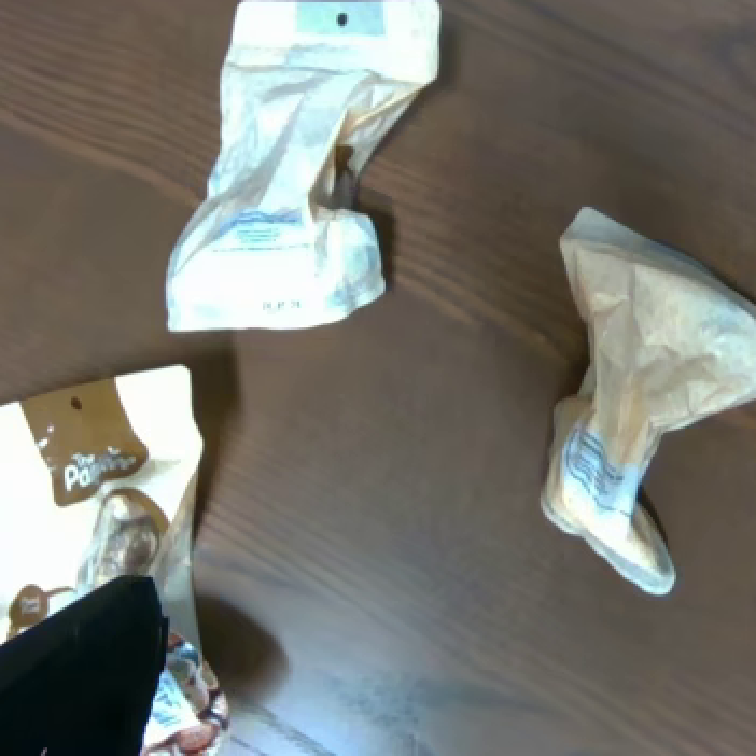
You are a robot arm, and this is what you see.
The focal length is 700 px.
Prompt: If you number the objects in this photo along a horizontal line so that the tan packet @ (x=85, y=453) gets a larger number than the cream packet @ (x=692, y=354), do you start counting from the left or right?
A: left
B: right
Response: B: right

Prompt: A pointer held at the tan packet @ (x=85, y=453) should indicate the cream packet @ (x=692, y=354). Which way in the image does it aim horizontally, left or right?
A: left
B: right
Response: B: right

